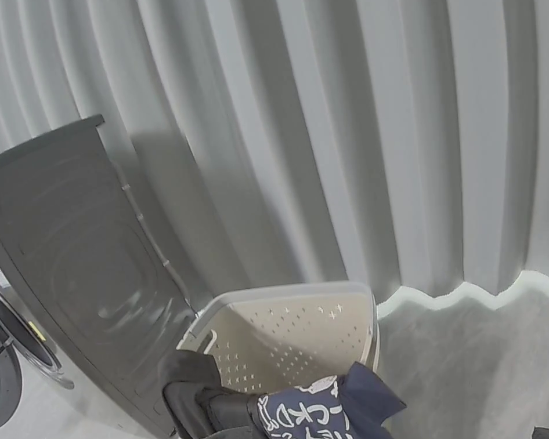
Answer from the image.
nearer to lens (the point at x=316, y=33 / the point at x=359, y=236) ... the point at x=316, y=33
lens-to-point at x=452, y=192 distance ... 28.4 in
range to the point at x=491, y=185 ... 25.5 in
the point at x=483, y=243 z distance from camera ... 28.5 in
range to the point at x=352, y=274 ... 38.0 in
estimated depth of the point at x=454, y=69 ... 24.6 in
